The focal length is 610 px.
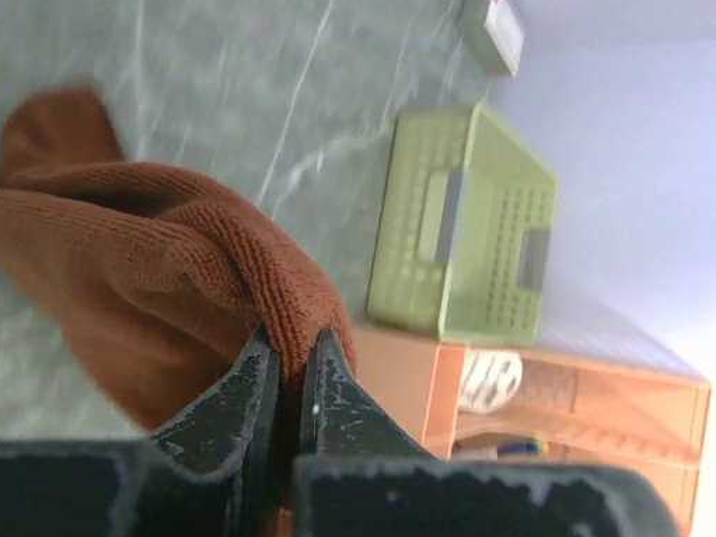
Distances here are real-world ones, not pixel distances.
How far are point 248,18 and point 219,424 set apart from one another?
365mm

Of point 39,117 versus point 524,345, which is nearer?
point 39,117

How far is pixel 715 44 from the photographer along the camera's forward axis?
27.72 inches

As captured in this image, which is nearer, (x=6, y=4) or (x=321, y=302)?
(x=321, y=302)

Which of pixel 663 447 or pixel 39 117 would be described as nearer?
pixel 39 117

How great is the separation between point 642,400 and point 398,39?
47.7 centimetres

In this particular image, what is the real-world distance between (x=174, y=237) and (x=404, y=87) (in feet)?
1.542

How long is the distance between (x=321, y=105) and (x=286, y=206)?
8.8 centimetres

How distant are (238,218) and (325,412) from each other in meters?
0.070

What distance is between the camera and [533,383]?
0.743 m

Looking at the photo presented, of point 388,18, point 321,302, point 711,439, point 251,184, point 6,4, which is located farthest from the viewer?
point 711,439

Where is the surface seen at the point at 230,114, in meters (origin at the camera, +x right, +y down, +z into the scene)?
(-0.083, -0.100, 0.389)

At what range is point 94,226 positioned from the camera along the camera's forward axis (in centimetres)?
16.9

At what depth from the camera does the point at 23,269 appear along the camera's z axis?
233 millimetres

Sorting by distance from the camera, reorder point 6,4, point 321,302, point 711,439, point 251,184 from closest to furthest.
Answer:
point 321,302, point 6,4, point 251,184, point 711,439

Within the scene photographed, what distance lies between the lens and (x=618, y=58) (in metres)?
0.757

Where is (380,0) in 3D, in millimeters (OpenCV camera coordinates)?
(19, -232, 524)

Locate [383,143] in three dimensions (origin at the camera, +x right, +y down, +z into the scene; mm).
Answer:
(22, -114, 555)

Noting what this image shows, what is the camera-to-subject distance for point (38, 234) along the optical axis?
19.7 centimetres

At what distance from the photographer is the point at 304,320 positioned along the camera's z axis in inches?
4.97

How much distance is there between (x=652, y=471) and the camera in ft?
2.224

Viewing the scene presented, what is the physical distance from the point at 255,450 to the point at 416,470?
0.046 meters

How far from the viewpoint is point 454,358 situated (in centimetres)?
53.5
